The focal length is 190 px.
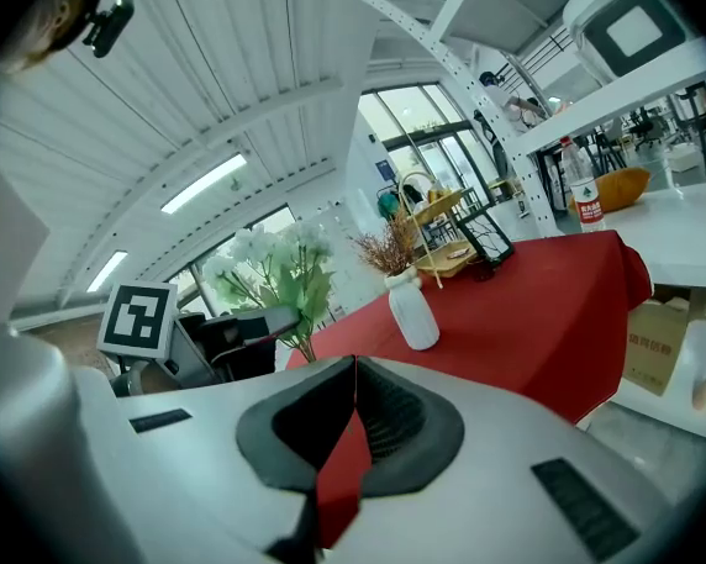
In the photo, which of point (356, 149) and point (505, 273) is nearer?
point (505, 273)

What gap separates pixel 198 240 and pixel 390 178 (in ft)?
13.538

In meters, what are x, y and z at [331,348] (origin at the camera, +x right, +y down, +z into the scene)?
(-0.060, 0.186, 0.505)

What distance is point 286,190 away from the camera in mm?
3240

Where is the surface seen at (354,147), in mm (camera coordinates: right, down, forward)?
(24, -2789, 3321)

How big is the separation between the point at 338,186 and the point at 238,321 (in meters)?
3.699

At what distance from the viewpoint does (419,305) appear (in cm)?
28.9

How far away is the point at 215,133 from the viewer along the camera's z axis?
1333 millimetres

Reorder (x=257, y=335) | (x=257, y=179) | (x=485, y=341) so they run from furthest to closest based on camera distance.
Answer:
(x=257, y=179) → (x=485, y=341) → (x=257, y=335)

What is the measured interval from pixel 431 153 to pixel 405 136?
75.8 cm

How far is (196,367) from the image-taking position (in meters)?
0.114

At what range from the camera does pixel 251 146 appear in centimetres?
193.3

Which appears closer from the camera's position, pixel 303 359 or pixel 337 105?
pixel 303 359

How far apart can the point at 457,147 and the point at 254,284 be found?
5.562 m

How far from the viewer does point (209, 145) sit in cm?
134.4

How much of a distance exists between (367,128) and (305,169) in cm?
169.7

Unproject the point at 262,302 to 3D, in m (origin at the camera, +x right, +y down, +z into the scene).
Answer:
(-0.106, 0.025, 0.208)

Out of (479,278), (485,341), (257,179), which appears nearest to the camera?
(485,341)

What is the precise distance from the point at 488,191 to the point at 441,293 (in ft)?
16.795

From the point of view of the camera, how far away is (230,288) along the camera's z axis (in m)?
0.202

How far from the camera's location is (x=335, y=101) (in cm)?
176.0

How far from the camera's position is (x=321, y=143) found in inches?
103.93
